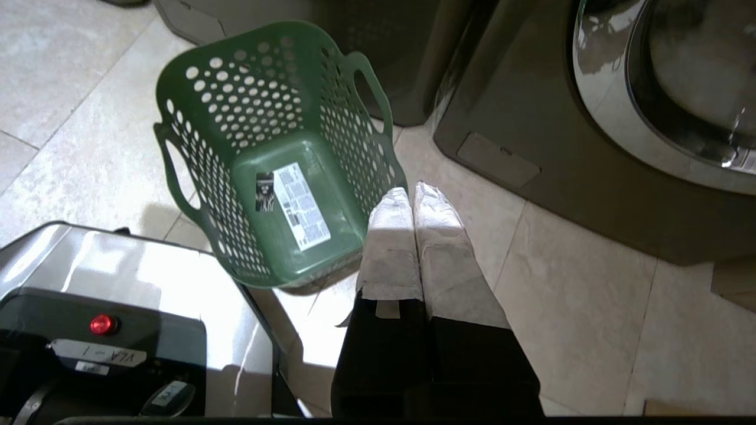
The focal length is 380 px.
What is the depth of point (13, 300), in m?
0.513
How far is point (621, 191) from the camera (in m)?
0.725
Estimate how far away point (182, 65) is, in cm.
58.4
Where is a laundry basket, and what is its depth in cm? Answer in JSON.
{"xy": [269, 128], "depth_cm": 83.8}
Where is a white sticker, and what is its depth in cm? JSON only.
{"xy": [292, 192], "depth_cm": 86.0}
